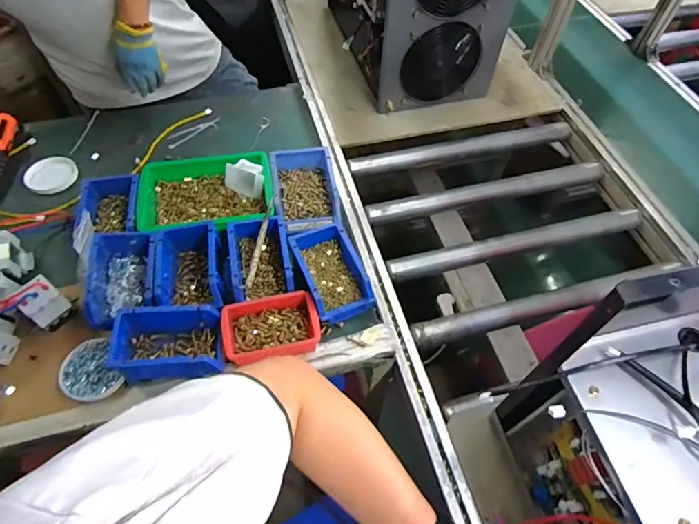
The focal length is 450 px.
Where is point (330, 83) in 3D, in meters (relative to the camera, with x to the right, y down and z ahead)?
(-0.053, -0.487, 1.216)

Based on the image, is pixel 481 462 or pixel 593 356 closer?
pixel 593 356

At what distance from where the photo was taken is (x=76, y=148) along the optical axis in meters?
1.002

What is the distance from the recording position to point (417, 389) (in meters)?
0.739

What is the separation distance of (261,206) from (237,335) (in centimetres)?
27.7

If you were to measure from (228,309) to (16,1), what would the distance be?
0.795m

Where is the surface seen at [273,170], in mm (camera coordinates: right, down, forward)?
(-149, -179, 873)

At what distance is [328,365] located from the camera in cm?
72.2

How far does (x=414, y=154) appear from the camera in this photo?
3.555ft

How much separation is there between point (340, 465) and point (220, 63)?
1.193 meters

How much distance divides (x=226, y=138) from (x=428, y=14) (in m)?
0.525

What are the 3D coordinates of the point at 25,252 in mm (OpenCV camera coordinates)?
(-591, -18, 812)

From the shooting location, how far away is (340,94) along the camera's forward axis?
1.196m

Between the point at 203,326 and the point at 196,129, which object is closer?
the point at 203,326

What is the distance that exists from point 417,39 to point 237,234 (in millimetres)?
594

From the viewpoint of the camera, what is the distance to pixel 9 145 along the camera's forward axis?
974 mm

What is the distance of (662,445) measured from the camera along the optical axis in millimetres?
446

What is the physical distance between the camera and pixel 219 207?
89.3 cm

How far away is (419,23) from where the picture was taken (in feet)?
3.142

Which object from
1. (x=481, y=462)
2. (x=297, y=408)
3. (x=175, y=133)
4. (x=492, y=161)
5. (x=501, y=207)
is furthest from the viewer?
(x=501, y=207)

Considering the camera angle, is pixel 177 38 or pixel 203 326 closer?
pixel 203 326

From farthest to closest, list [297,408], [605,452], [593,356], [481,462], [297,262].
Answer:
[297,262], [481,462], [593,356], [605,452], [297,408]

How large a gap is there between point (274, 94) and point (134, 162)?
396 millimetres
